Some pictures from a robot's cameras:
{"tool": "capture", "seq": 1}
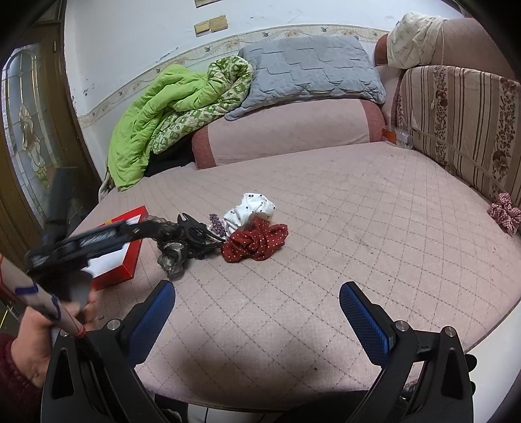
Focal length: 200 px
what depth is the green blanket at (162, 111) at About 29.1 inches.
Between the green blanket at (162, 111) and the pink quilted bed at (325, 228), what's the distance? About 34.3 inches.
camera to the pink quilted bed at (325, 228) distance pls About 12.5 inches.
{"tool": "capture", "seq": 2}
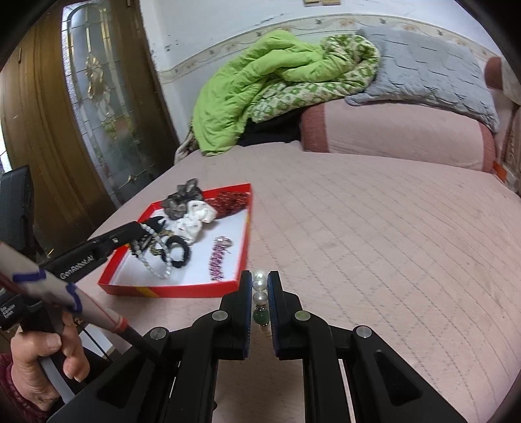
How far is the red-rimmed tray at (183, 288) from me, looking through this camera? About 9.0 inches.
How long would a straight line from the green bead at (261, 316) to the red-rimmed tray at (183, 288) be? About 5.9 inches.
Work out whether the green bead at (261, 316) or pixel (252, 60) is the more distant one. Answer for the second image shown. Pixel (252, 60).
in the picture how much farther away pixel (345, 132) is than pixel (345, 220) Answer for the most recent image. About 9.7 inches.
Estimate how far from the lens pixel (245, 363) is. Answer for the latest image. About 6.7 inches.
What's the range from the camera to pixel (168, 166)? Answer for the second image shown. About 45.9 inches.
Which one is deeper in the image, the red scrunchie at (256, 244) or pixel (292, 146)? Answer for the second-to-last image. Pixel (292, 146).
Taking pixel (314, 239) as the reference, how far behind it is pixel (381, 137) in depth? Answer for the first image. About 13.0 inches.
